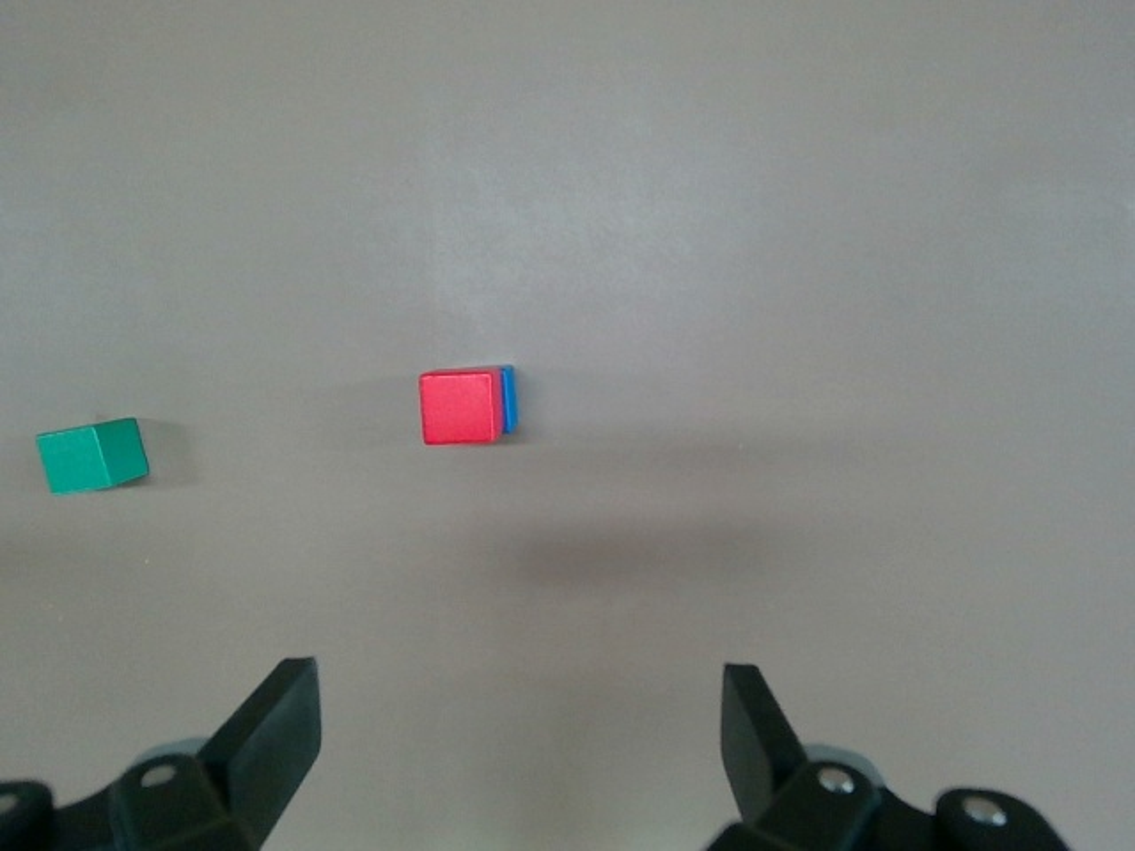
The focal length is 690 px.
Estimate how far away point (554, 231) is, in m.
0.54
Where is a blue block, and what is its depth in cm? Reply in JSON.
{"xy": [508, 399], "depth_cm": 51.6}
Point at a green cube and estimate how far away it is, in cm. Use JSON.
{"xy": [93, 456], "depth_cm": 53.3}
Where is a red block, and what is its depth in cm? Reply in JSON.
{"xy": [461, 406], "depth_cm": 46.7}
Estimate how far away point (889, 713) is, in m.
0.59
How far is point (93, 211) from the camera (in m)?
0.55
